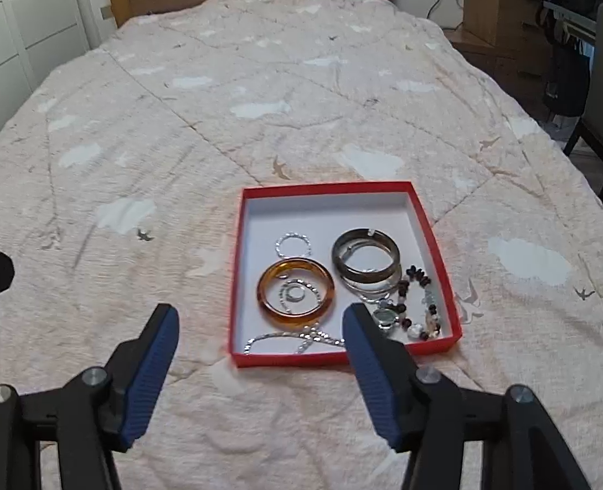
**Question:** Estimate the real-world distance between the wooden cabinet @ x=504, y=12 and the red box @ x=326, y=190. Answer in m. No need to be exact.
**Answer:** about 1.59 m

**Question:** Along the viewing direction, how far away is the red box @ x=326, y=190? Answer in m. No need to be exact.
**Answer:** about 0.40 m

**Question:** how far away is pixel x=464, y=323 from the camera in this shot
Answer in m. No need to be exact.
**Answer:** about 0.30 m

